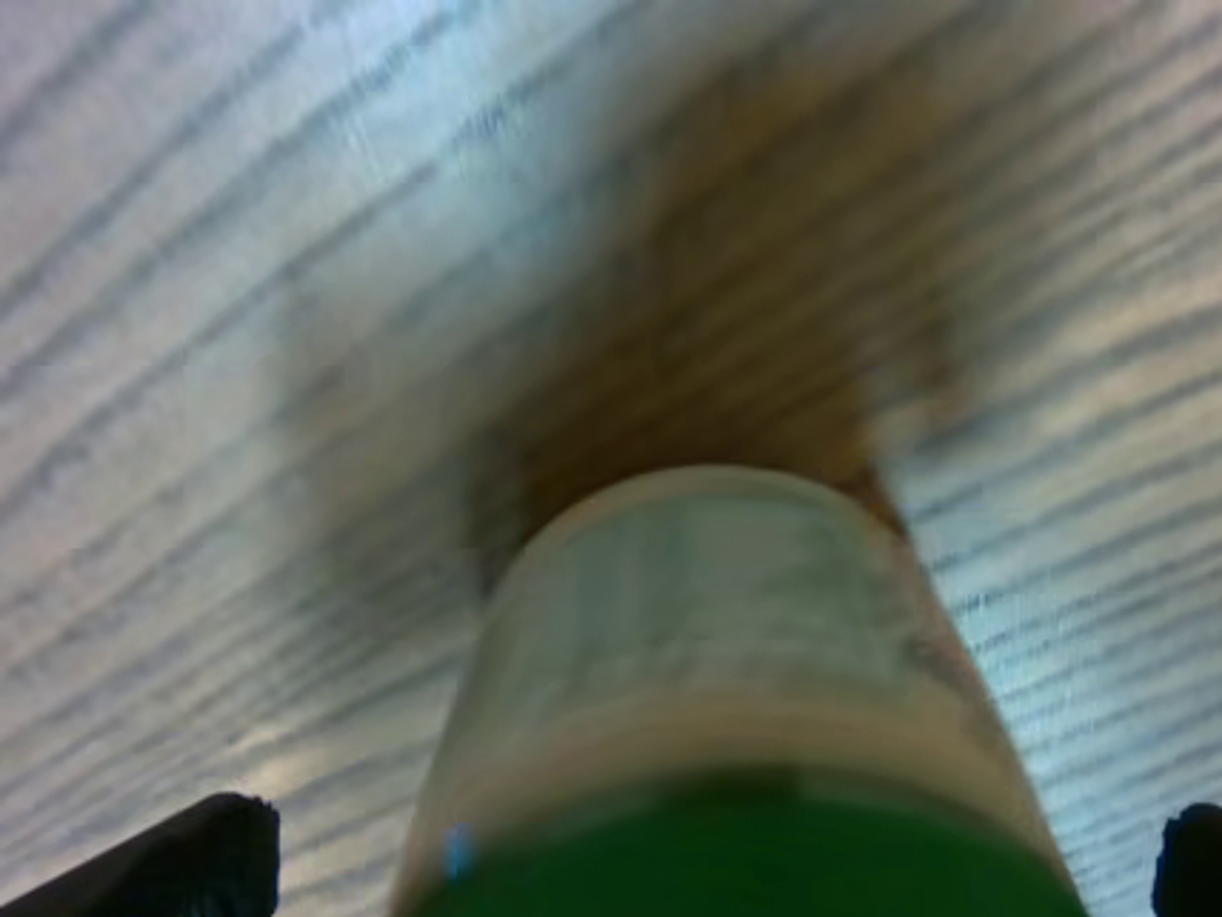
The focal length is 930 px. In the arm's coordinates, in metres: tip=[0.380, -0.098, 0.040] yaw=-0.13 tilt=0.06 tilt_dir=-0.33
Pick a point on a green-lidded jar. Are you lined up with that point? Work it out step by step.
Green-lidded jar: at (735, 844)
Where the gripper would land: (703, 614)
Offset right in the picture ≈ -0.001 m
Offset up in the picture ≈ 0.020 m, after correcting for the viewing angle (in raw pixels, the point is below the landing spot)
Picture right, in the arm's axes = (cos(yaw), sin(yaw)) = (cos(-0.13), sin(-0.13)) = (0.992, -0.130)
Picture up, in the arm's axes = (-sin(yaw), cos(yaw)) = (0.130, 0.992)
Move = offset right × picture right + offset up × picture up = -0.001 × (0.992, -0.130) + 0.020 × (0.130, 0.992) = (0.002, 0.020) m
Goal = tip + move = (0.380, -0.098) + (0.002, 0.020) = (0.382, -0.078) m
Distance to move = √(0.002² + 0.020²) = 0.02010 m
Lined up (within 0.02 m)? 0.02010 ≥ 0.02, so no
